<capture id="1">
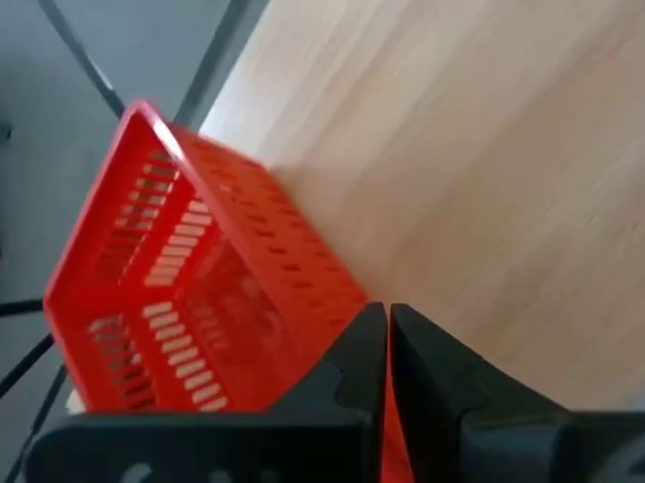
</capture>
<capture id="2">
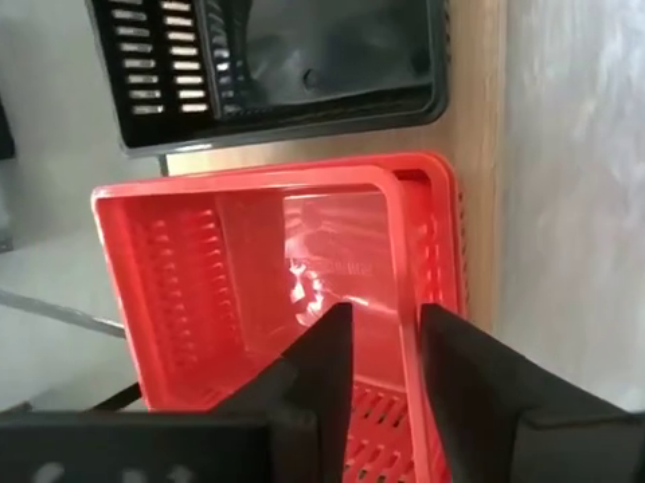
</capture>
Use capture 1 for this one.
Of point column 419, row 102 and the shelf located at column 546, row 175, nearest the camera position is the shelf located at column 546, row 175.
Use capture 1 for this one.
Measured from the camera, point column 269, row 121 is 20 cm away.
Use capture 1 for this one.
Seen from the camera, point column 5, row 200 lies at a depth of 261 cm.
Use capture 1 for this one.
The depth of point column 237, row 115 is 22 cm.
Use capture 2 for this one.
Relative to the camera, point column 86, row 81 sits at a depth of 173 cm.
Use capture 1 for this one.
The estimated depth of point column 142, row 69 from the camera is 179 cm.
